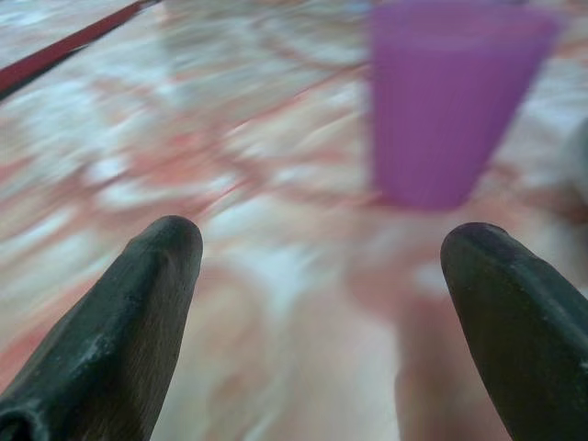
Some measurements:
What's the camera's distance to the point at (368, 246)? about 169mm
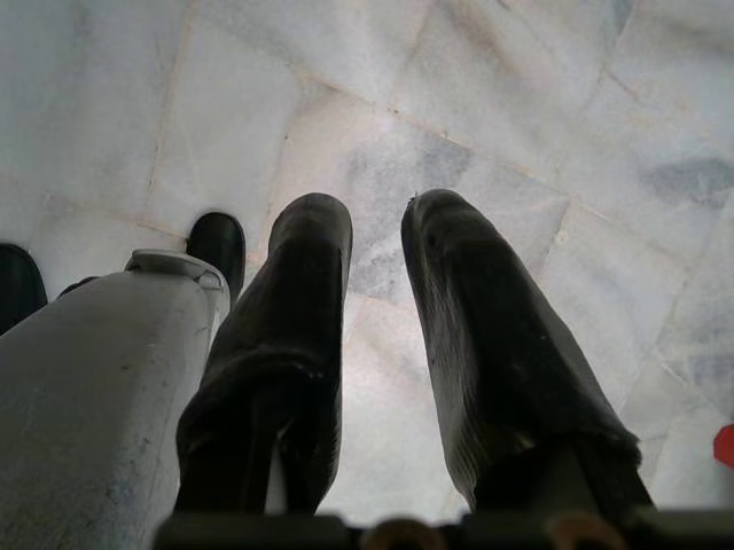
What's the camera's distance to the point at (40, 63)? about 552mm
